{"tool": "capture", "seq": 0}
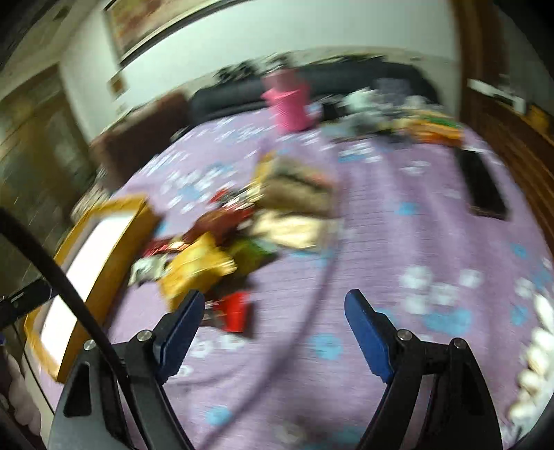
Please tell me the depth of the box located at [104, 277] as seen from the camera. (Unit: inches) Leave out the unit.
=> 7.9
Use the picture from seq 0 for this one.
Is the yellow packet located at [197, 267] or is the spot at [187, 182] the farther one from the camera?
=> spot at [187, 182]
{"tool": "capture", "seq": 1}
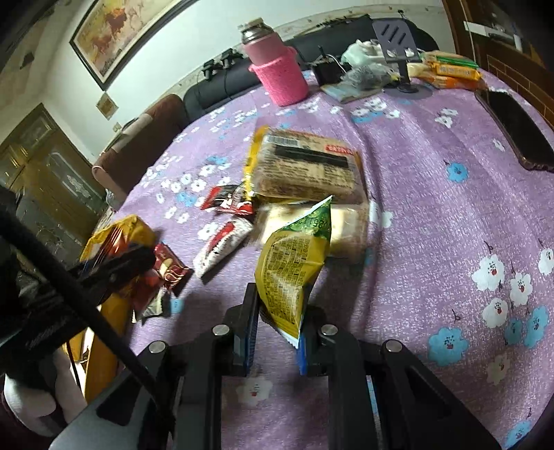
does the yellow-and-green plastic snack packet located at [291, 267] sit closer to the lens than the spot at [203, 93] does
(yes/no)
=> Yes.
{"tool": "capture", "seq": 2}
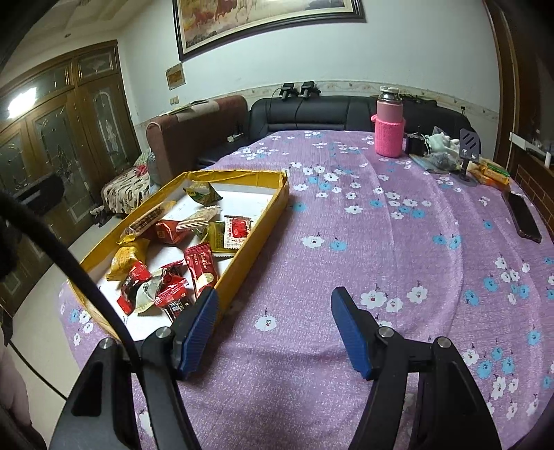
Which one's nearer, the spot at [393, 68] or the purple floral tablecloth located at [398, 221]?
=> purple floral tablecloth located at [398, 221]
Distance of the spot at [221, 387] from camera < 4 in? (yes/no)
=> No.
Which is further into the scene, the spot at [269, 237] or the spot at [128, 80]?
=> spot at [128, 80]
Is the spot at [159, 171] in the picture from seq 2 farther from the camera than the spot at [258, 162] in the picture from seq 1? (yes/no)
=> Yes.
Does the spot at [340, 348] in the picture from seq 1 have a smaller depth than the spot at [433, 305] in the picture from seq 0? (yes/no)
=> Yes.
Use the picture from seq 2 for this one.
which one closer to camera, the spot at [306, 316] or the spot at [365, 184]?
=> spot at [306, 316]
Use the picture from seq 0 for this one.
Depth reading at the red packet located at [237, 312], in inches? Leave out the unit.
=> 6.6
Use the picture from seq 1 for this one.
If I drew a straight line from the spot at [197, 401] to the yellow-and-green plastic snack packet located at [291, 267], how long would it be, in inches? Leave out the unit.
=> 2.6
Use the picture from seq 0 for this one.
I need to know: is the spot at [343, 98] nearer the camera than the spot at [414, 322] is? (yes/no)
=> No.
